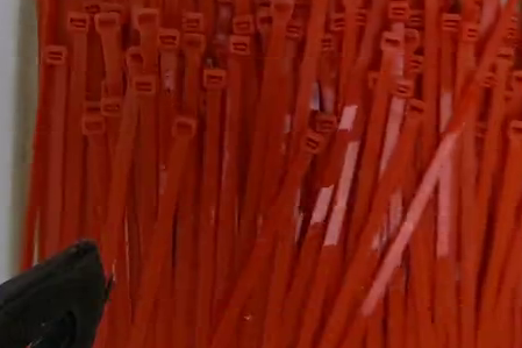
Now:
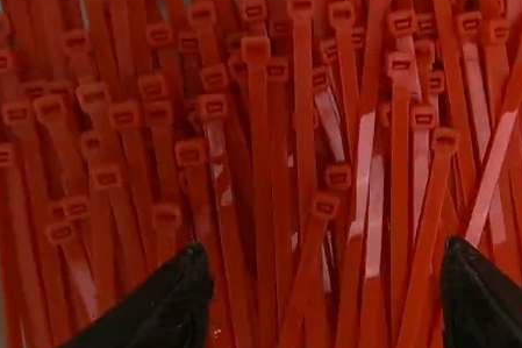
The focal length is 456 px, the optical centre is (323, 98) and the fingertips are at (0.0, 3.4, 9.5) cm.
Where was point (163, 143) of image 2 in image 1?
[193, 67]
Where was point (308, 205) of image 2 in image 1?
[299, 138]
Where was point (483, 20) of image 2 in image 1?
[461, 22]
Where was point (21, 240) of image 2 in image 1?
[57, 126]
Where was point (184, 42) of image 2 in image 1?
out of view
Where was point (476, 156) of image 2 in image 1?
[437, 127]
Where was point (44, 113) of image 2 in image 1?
[101, 26]
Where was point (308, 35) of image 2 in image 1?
[325, 5]
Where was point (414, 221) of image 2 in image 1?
[380, 169]
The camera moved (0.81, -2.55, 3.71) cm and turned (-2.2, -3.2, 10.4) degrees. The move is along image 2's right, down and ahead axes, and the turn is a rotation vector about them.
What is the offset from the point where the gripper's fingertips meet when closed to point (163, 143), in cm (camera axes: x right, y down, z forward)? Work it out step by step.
Match in image 1: (193, 67)
Lens distortion: small
With the camera's turn undone = (193, 67) rotated by (2.2, 3.2, -10.4) degrees = (215, 71)
Disparity in y = 71 - 143 = -72 px
Pixels from centre = 71 - 98 = -27 px
Depth = (focal length * move down - pixels from centre * move ahead) / disparity = (456 * (-2.55) - (-27) * 3.71) / (-72) = (-1162.8 - (-100.17)) / (-72) = -1062.63 / (-72) = 14.8 cm
Right of the camera = (x - centre x) * depth / focal length = (163 - 323) * 14.8 / 456 = -5.2 cm
Down from the camera = (y - centre y) * depth / focal length = (143 - 98) * 14.8 / 456 = 1.5 cm
From the fingertips = (right, down, depth) - fingertips = (-5.2, 1.5, 14.8) - (0.0, 3.4, 9.5) = (-5.2, -1.9, 5.3) cm
Between the fingers? no
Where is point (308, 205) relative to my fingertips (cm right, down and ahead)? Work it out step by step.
Match in image 1: (299, 138)
Lens distortion: small
With the camera's turn undone = (299, 138) rotated by (2.2, 3.2, -10.4) degrees = (330, 122)
Disparity in y = 122 - 205 = -83 px
Pixels from centre = 122 - 98 = 24 px
Depth = (focal length * move down - pixels from centre * move ahead) / disparity = (456 * (-2.55) - 24 * 3.71) / (-83) = (-1162.8 - 89.04) / (-83) = -1251.84 / (-83) = 15.1 cm
Right of the camera = (x - centre x) * depth / focal length = (308 - 323) * 15.1 / 456 = -0.5 cm
Down from the camera = (y - centre y) * depth / focal length = (205 - 98) * 15.1 / 456 = 3.5 cm
From the fingertips = (right, down, depth) - fingertips = (-0.5, 3.5, 15.1) - (0.0, 3.4, 9.5) = (-0.5, 0.1, 5.6) cm
Between the fingers? no
